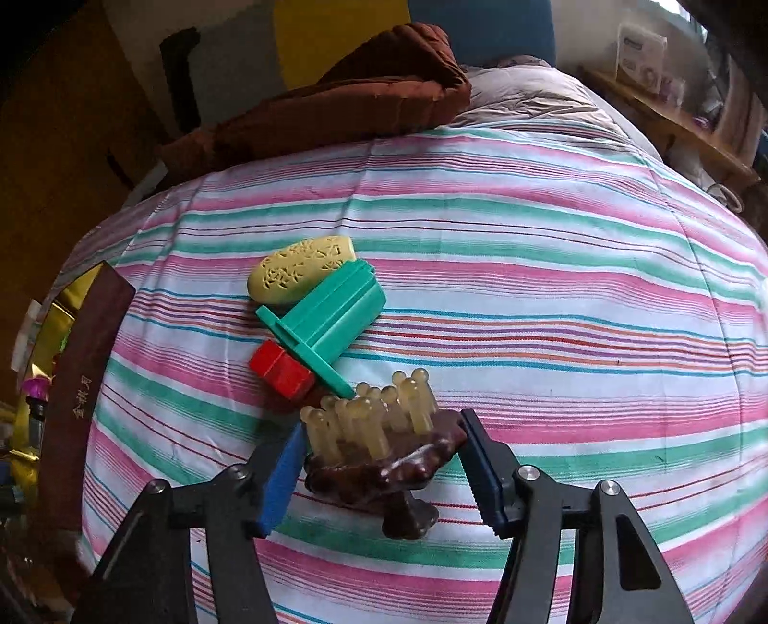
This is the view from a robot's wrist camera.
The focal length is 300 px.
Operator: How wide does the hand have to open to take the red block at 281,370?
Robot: I'd put it at 1.7 cm.
